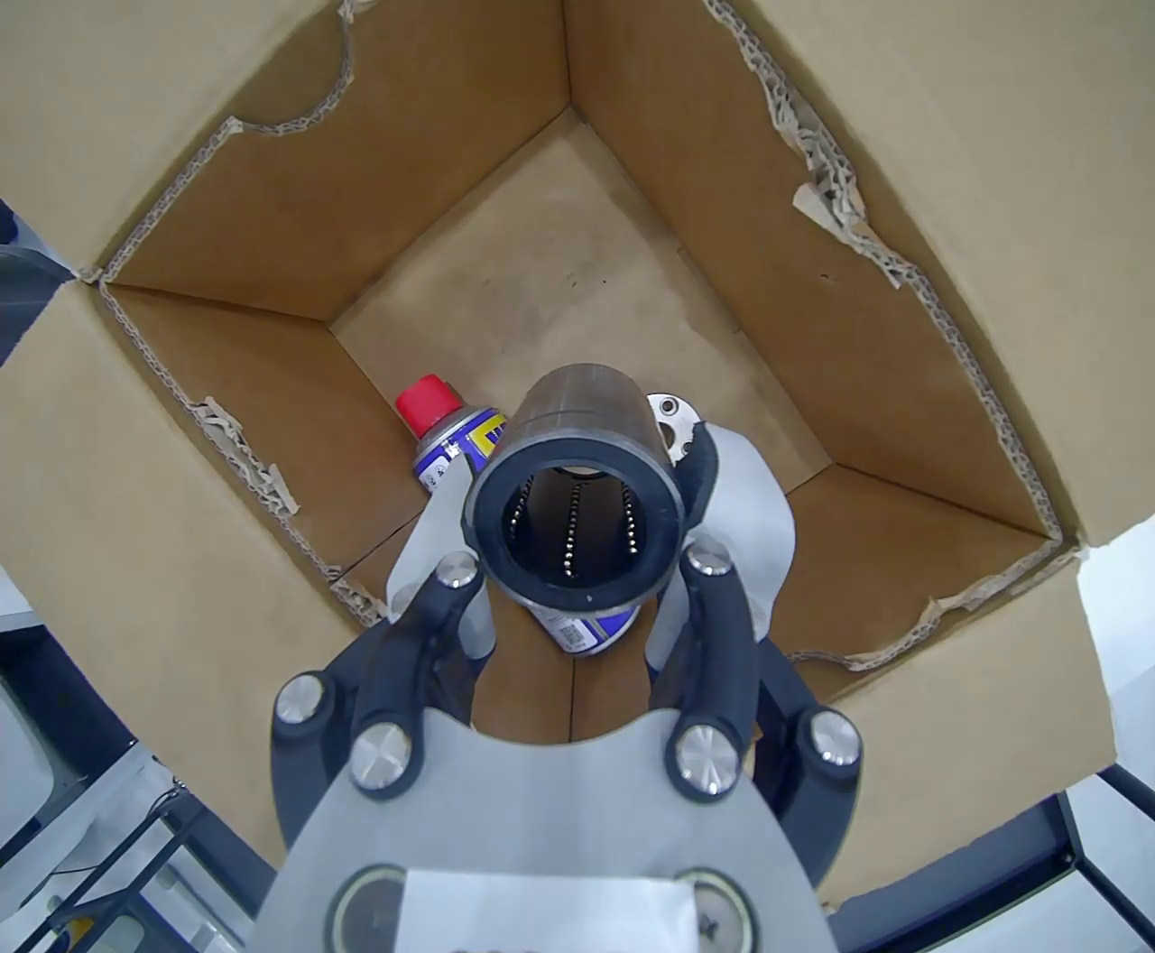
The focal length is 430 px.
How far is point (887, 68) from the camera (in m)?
0.110
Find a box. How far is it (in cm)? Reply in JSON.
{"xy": [868, 259], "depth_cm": 13.7}
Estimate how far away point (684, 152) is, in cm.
19.0
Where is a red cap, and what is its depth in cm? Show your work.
Location: (427, 402)
Edge pixels: (404, 420), (448, 386)
Apparent size = sqrt((448 - 404)^2 + (420 - 386)^2) = 56 px
Physical size: about 3.3 cm
Distance from the camera = focal length * physical size / apparent size = 430 * 3.3 / 56 = 25.3 cm
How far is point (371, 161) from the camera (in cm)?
19.6
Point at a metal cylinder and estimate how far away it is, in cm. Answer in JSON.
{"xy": [575, 514], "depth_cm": 13.0}
